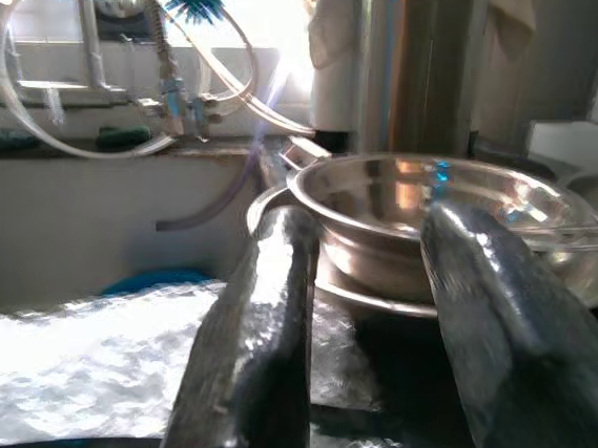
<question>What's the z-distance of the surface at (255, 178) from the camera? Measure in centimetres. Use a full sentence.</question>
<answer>Relative to the camera, the surface at (255, 178) sits at a depth of 52.4 centimetres.</answer>
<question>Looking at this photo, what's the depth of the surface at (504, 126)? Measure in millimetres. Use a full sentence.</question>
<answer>The depth of the surface at (504, 126) is 659 millimetres.</answer>
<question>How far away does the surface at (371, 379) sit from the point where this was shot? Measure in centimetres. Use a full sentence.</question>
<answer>Along the camera's viewing axis, the surface at (371, 379) is 14.7 centimetres out.</answer>
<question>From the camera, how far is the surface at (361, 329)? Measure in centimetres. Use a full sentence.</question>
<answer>From where the picture was taken, the surface at (361, 329) is about 16.5 centimetres away.</answer>
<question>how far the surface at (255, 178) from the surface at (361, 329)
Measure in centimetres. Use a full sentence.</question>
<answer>Measured in 3D, the distance from the surface at (255, 178) to the surface at (361, 329) is 38.1 centimetres.</answer>
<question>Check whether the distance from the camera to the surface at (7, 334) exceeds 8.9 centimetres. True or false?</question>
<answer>True</answer>
